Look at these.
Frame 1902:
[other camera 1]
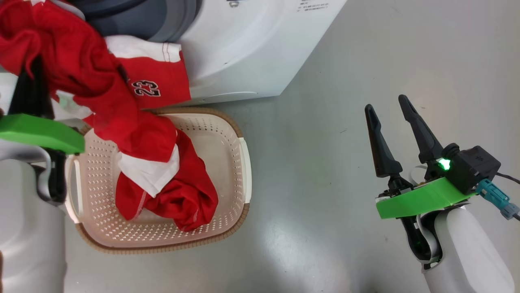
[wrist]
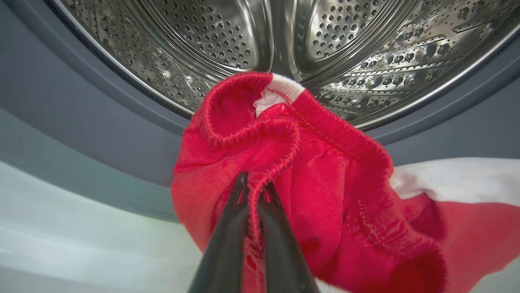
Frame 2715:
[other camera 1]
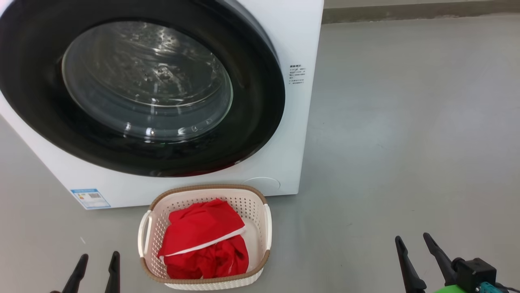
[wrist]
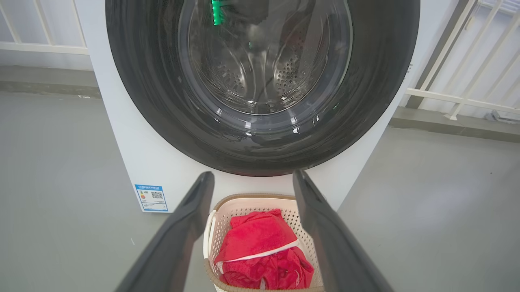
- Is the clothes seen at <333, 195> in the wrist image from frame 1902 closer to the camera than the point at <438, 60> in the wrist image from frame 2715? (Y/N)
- Y
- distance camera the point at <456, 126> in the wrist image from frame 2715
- 1356 millimetres
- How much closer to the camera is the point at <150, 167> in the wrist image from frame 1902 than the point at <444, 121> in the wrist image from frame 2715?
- 1293 millimetres
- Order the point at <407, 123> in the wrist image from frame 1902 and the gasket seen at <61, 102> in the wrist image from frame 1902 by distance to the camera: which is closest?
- The gasket seen at <61, 102> in the wrist image from frame 1902
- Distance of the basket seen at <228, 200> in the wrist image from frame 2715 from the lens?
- 508 millimetres
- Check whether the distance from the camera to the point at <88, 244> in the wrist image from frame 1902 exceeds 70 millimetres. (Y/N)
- Y
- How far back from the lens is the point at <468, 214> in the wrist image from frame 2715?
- 759 millimetres
